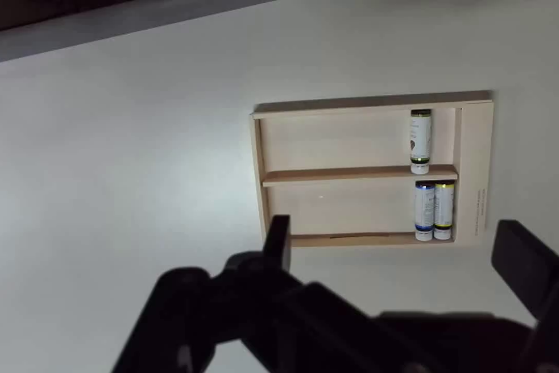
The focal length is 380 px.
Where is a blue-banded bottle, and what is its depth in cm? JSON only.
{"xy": [424, 207], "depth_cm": 48.1}
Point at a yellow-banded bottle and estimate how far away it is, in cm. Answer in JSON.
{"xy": [444, 205], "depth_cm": 47.8}
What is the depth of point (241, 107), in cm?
46.9
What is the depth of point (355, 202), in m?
0.503
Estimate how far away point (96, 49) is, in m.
0.451
